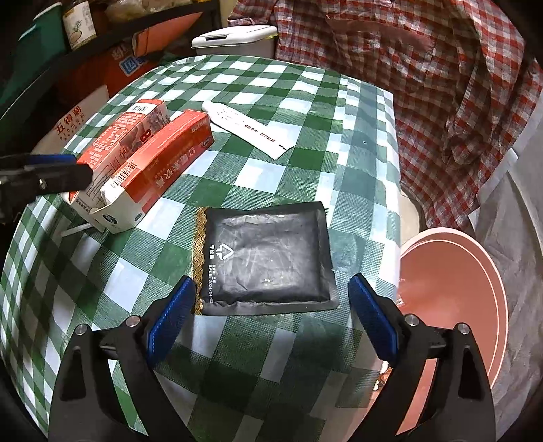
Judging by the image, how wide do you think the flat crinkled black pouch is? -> 0.078 m
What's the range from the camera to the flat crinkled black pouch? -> 0.124 m
